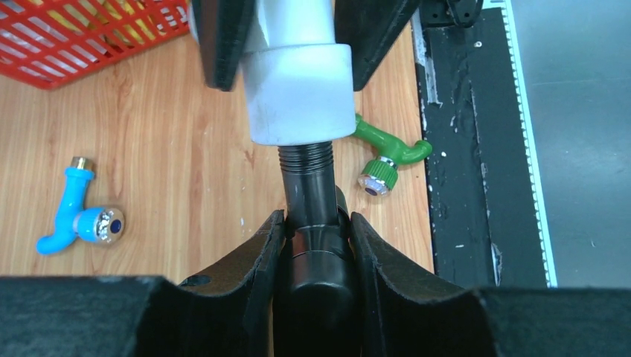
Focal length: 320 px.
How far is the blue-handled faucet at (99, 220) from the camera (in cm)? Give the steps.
Real size ≈ 7.1 cm
Edges: (60, 204), (122, 229)
Size in pixels = √((122 - 60)² + (229 - 204)²) = 67 px
Depth = focal length × real size / size in pixels = 320 × 7.1 / 67 = 33.9 cm
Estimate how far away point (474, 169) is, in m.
0.370
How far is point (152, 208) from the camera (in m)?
0.365
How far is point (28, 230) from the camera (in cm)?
36.0
